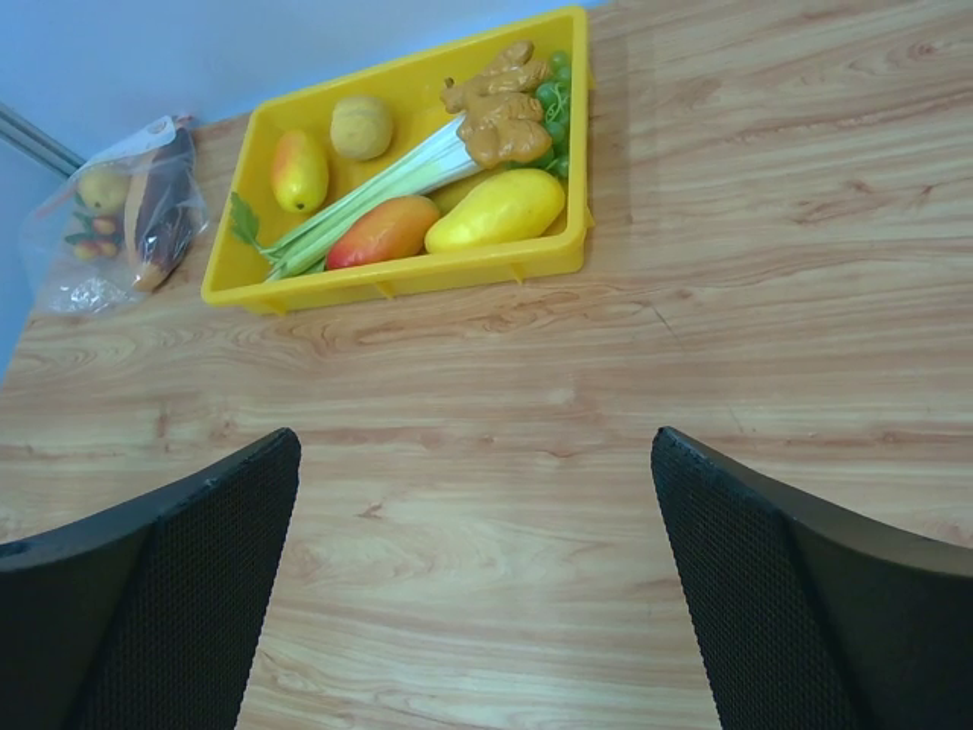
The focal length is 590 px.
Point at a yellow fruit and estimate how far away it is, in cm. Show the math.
Pixel: (298, 174)
Opposite edges: (271, 171), (327, 171)
Span in the image = 327 − 271 = 56 px
Actual span ≈ 5.8 cm
Distance = focal length × actual span ÷ span in the image = 590 × 5.8 ÷ 56 = 61.1 cm
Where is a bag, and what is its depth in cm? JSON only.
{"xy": [99, 247], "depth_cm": 72.5}
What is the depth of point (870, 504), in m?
0.342
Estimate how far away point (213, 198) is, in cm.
71.5
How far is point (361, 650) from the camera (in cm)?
43.1
